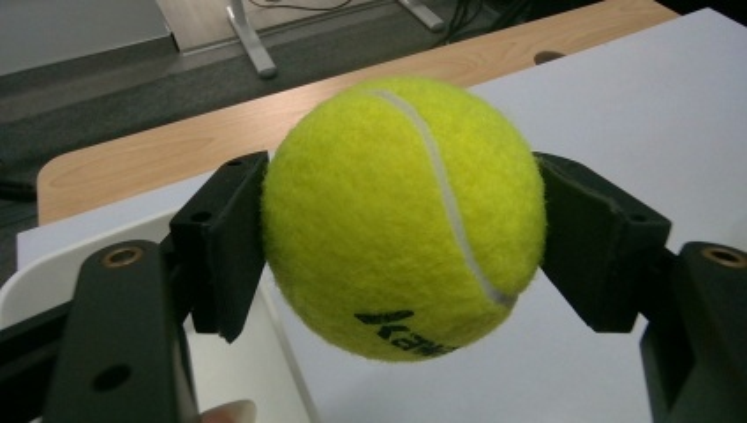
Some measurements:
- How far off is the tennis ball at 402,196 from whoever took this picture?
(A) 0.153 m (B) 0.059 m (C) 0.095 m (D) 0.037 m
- (B)
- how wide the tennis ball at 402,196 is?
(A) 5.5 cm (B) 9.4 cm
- (A)
